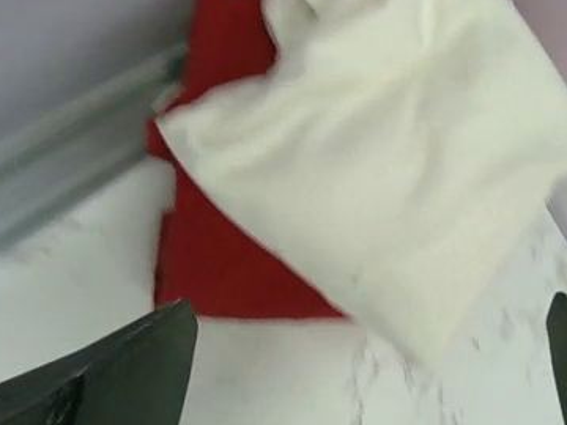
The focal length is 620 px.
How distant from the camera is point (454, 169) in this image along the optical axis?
1.124 ft

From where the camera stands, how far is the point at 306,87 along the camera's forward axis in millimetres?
332

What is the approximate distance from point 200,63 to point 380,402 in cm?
29.2

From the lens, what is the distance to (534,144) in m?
0.355

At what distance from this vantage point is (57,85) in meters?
0.371

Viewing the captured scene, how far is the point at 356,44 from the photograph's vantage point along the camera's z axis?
1.111 feet

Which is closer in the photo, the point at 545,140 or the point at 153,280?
the point at 545,140

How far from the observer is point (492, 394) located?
0.537m

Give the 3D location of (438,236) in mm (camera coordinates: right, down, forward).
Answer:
(86, 14, 337)

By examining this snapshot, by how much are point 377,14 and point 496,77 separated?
3.14 inches

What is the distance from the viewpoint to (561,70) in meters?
0.512

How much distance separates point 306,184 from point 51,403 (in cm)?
24.4

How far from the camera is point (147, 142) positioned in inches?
17.25

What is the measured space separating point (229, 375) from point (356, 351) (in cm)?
10.6

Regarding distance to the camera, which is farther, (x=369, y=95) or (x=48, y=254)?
(x=48, y=254)

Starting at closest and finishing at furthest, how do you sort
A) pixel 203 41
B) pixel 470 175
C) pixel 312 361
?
pixel 470 175, pixel 203 41, pixel 312 361

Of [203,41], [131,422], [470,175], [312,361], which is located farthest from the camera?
[312,361]

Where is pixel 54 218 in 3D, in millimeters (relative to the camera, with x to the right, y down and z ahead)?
(-142, 4, 411)

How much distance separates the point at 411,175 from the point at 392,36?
0.260 ft

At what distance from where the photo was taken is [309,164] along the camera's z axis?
33.1cm

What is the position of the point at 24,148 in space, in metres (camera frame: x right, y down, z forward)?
(-0.157, -0.039, 0.406)

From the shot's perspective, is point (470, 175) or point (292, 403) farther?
point (292, 403)

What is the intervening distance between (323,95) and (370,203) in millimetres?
64
